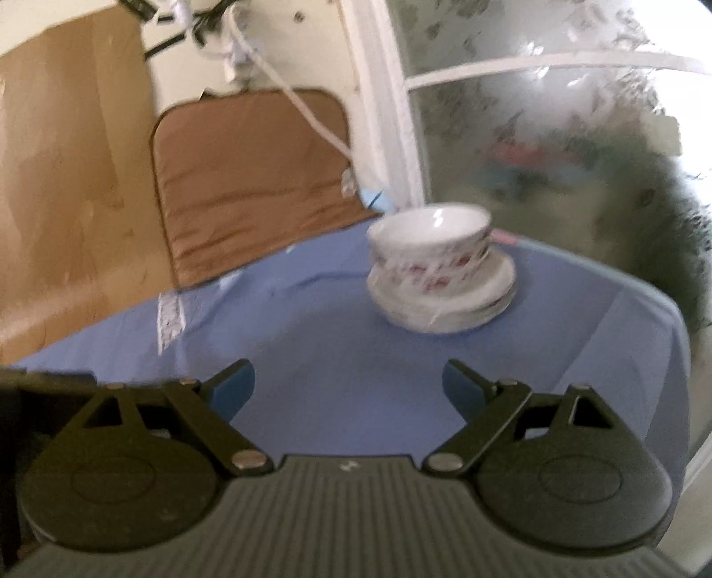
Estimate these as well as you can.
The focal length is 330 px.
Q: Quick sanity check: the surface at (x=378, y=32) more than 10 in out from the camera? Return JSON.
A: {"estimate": true}
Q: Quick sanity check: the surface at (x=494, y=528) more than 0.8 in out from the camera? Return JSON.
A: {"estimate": true}
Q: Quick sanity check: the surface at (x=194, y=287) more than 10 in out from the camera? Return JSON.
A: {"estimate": true}
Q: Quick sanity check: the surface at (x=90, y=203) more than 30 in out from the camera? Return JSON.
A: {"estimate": false}
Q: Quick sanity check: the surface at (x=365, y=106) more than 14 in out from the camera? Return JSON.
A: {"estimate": true}
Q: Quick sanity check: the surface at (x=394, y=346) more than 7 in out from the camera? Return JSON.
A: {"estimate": true}
